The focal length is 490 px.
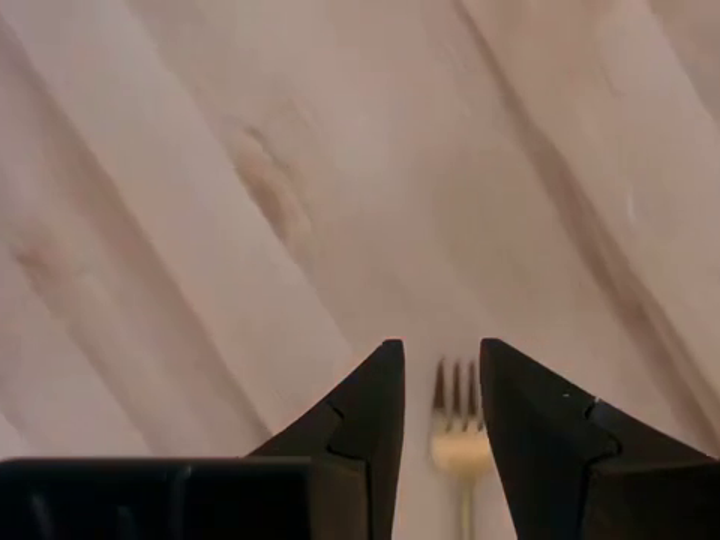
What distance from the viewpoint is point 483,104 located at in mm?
152

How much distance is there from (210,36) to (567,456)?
0.164 m

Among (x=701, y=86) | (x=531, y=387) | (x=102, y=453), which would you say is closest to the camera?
(x=531, y=387)

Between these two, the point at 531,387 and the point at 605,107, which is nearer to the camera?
the point at 531,387

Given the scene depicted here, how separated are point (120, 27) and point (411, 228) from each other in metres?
0.119

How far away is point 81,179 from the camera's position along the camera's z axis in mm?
182

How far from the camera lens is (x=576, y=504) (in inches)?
2.39

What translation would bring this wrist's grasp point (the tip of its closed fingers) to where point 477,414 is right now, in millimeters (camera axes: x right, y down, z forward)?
(21, 32, 60)

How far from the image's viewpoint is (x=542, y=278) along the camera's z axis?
0.156m

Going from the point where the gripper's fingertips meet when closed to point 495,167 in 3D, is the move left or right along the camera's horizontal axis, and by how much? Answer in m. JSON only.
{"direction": "right", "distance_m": 0.024}

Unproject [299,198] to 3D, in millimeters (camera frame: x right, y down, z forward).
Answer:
(-20, -24, 168)

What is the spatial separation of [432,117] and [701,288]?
10.3 cm

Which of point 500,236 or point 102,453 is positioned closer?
point 500,236

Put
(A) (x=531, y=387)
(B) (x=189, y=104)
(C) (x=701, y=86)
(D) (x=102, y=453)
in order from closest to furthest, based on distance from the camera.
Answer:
(A) (x=531, y=387) < (C) (x=701, y=86) < (B) (x=189, y=104) < (D) (x=102, y=453)

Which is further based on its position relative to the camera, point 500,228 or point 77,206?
point 77,206

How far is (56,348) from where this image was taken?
195 mm

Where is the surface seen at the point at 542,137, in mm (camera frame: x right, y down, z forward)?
(58, -42, 150)

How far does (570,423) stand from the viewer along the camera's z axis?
0.065 meters

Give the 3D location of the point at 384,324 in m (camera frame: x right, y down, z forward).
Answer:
(0.009, 0.019, 0.169)

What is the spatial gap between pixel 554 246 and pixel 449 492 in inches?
3.79

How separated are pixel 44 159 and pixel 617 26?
199mm

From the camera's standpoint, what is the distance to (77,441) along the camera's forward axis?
200 millimetres

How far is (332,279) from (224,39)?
87mm

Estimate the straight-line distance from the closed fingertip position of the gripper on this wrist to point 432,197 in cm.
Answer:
6.7

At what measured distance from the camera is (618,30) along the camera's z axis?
14.1cm

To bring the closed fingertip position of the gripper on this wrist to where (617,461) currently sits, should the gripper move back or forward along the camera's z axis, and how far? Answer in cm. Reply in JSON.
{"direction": "back", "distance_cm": 5.3}

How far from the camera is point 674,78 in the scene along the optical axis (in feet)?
0.457
